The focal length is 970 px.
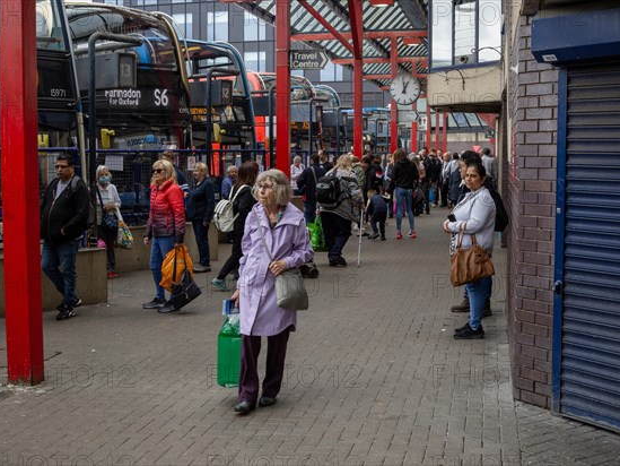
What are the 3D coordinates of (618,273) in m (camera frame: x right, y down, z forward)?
(1.84, 0.24, 5.81)

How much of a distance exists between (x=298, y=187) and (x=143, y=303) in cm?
705

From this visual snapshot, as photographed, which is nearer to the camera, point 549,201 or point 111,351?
point 549,201

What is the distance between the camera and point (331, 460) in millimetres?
5441

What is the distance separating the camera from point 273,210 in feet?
22.0

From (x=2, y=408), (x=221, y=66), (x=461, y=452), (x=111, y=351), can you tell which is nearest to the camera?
(x=461, y=452)

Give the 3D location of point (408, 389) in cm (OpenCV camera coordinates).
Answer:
(72, 114, 708)

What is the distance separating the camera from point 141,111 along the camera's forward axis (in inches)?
649

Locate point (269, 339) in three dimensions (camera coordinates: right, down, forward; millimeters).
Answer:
(-278, 731, 6666)

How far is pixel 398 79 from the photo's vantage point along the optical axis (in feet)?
87.3

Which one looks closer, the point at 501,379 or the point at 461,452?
the point at 461,452

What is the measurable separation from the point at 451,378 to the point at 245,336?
71.1 inches

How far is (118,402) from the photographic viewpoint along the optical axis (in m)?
6.82

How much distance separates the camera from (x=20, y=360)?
7.34 meters

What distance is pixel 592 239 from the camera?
5.99 m

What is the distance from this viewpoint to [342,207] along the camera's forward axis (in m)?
14.2

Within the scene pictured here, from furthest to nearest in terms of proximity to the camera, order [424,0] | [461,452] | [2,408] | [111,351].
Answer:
[424,0] > [111,351] > [2,408] > [461,452]

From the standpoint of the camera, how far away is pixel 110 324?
998 centimetres

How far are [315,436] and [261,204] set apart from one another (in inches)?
65.3

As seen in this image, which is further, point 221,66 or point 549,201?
point 221,66

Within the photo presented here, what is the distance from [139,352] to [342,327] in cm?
212

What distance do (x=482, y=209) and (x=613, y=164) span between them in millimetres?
2939

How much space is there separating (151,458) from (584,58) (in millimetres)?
3442
